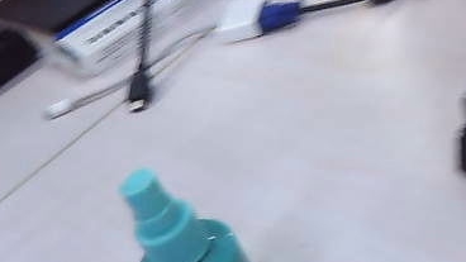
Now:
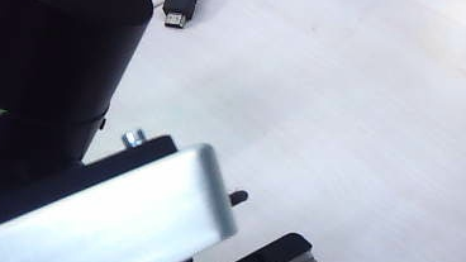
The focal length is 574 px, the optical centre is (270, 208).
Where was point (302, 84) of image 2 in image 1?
[239, 117]
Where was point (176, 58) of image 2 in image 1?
[143, 131]
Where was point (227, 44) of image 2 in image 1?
[180, 109]
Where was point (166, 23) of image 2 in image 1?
[132, 109]
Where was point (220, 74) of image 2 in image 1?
[177, 130]
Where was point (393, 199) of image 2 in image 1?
[318, 172]
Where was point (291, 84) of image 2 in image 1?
[232, 120]
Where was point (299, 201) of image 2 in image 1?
[247, 197]
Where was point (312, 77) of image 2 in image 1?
[246, 110]
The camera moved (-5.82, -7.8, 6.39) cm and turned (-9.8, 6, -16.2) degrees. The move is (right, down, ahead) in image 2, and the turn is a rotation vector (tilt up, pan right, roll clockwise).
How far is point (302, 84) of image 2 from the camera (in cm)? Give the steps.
Same point in image 1: (239, 117)
Lens distortion: small
Without the rotation = (239, 117) rotated by (9.8, -6, 16.2) degrees = (219, -2)
Disparity in y = -2 − 84 = -86 px
Pixels from centre = -2 − 208 = -210 px
Depth = (focal length × move down − pixels from centre × move ahead) ÷ disparity = (574 × (-7.8) − (-210) × 6.39) ÷ (-86) = (-4477.2 − (-1341.9)) ÷ (-86) = -3135.3 ÷ (-86) = 36.5 cm
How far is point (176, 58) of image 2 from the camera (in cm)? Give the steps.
Same point in image 1: (143, 131)
Lens distortion: small
Without the rotation = (143, 131) rotated by (9.8, -6, 16.2) degrees = (115, -19)
Disparity in y = -19 − 58 = -77 px
Pixels from centre = -19 − 208 = -227 px
Depth = (focal length × move down − pixels from centre × move ahead) ÷ disparity = (574 × (-7.8) − (-227) × 6.39) ÷ (-77) = (-4477.2 − (-1450.53)) ÷ (-77) = -3026.67 ÷ (-77) = 39.3 cm
